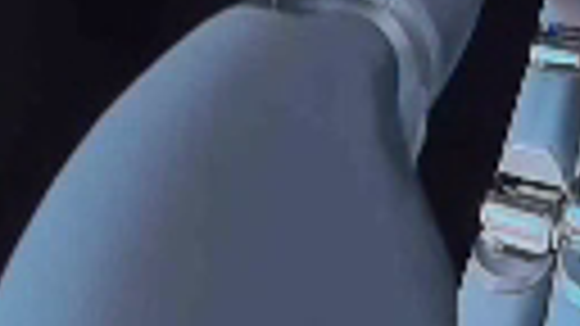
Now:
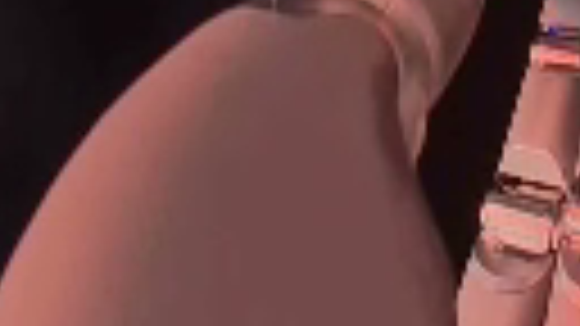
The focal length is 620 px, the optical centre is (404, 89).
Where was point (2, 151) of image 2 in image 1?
[1, 139]
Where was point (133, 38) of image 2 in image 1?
[134, 37]
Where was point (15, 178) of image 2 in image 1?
[14, 166]
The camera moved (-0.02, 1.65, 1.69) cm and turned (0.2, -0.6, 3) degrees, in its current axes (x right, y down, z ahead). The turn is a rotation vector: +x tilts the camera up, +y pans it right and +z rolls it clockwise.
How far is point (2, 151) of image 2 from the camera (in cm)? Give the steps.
In image 1: (1, 139)
Lens distortion: too large to triangulate
Depth ≈ 62.7 cm
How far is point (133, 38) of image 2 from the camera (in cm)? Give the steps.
In image 1: (134, 37)
Lens distortion: too large to triangulate
Depth ≈ 63.8 cm
